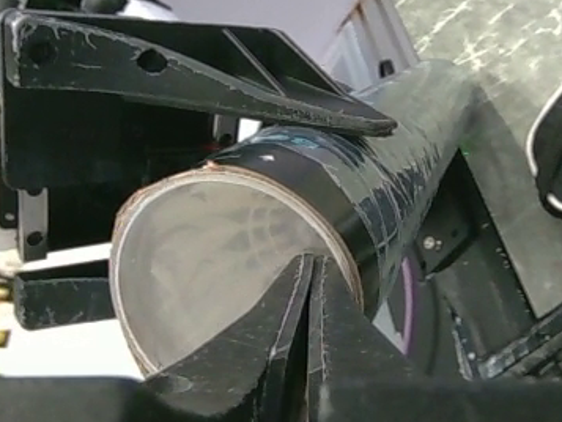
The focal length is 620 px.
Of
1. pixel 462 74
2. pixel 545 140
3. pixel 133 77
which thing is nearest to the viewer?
pixel 133 77

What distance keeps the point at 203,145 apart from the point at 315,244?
12.5cm

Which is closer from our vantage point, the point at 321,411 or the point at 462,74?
the point at 321,411

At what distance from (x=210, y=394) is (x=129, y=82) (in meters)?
0.151

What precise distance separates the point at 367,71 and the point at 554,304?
1.217 ft

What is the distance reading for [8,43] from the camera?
7.66 inches

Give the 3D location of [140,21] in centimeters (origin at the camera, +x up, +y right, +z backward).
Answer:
(6.6, -4.8, -21.8)

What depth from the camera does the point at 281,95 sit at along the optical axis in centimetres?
20.8

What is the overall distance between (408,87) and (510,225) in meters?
0.155

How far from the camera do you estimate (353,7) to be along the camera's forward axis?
74.0 centimetres

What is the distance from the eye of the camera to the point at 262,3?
72.6 centimetres

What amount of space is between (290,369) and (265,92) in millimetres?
141

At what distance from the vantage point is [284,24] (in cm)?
75.1

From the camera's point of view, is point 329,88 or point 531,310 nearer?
point 329,88

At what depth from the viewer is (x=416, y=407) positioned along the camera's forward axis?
32 millimetres

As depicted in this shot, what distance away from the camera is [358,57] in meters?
0.696

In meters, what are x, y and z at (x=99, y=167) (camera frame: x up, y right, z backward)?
(0.016, -0.067, -0.236)

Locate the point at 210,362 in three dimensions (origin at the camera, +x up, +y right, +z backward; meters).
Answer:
(-0.020, -0.009, -0.085)

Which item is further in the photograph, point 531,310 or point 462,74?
point 462,74

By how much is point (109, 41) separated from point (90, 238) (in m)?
0.088

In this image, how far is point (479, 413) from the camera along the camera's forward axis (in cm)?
3.2

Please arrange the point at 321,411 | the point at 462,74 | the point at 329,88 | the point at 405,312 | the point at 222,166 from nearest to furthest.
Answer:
the point at 321,411 → the point at 222,166 → the point at 329,88 → the point at 462,74 → the point at 405,312

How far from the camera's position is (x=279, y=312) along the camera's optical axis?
4.16 inches
